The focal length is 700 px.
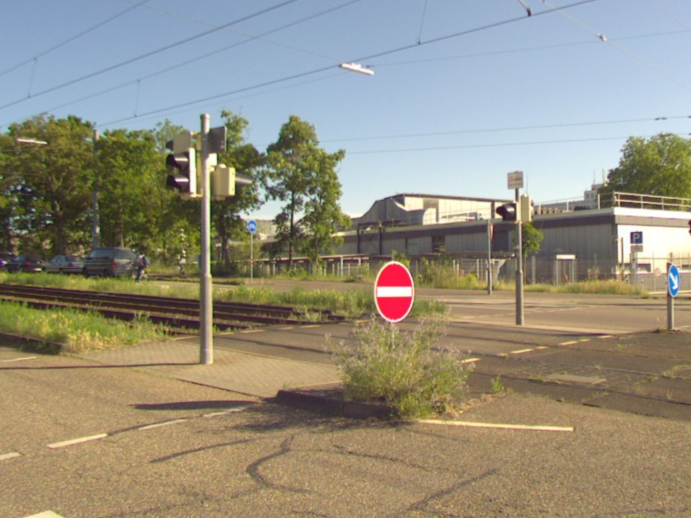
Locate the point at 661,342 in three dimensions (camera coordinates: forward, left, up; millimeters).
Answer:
(11475, -5327, -1368)

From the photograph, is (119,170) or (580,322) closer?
(580,322)

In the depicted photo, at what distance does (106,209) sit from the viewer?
5719 centimetres

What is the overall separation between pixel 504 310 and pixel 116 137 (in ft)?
144

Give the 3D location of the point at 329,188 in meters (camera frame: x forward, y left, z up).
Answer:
(42.37, 0.93, 4.11)

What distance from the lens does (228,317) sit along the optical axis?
56.4 ft

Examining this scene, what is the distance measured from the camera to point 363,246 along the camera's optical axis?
7461 centimetres

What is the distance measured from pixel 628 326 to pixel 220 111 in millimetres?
36027

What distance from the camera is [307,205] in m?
42.4

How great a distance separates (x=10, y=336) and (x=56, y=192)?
5402 centimetres

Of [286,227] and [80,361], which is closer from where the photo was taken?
[80,361]

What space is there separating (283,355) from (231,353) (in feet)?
2.67

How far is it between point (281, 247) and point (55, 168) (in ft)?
94.2

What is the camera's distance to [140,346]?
37.1ft

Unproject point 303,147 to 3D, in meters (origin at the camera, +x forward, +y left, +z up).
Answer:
(46.32, 2.66, 7.13)

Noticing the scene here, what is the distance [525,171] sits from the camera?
14.9 metres

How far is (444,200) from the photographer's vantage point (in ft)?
258

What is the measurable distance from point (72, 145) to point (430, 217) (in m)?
32.7

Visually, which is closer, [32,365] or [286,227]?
[32,365]

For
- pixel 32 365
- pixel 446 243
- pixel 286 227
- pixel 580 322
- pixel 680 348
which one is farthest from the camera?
pixel 446 243

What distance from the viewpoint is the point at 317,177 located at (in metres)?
46.5

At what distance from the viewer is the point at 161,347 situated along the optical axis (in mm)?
11241

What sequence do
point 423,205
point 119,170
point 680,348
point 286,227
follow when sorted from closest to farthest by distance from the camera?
point 680,348
point 286,227
point 119,170
point 423,205
